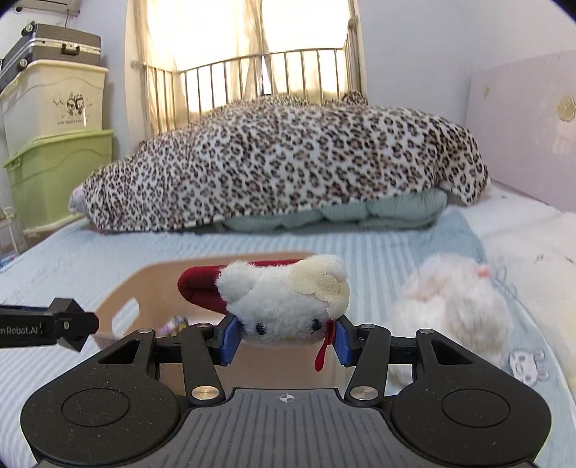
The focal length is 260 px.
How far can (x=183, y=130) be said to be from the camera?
904 mm

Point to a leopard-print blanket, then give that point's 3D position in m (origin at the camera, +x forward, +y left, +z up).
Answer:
[281, 162], at (0.677, 0.012, 0.237)

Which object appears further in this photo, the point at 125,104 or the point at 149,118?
the point at 149,118

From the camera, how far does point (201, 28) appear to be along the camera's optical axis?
1.506 m

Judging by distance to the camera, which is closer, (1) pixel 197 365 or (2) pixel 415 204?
(1) pixel 197 365

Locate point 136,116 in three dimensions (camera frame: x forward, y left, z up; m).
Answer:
(1.394, 0.976, 0.891)

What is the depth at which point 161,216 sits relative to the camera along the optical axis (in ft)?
2.627

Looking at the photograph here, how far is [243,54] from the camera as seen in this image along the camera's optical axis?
63.34 inches

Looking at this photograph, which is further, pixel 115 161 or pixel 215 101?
pixel 215 101

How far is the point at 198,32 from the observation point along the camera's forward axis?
1529mm

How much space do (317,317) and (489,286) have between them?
215mm

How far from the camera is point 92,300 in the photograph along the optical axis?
0.470 meters

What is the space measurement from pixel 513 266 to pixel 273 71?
76.29 inches

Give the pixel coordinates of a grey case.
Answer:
(54, 45)

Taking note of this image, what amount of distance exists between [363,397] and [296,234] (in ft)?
2.256

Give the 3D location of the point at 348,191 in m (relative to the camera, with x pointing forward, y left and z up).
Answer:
(0.674, -0.162, 0.159)

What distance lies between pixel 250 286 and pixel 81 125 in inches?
62.96

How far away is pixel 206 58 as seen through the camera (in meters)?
1.642

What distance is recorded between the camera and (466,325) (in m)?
0.208
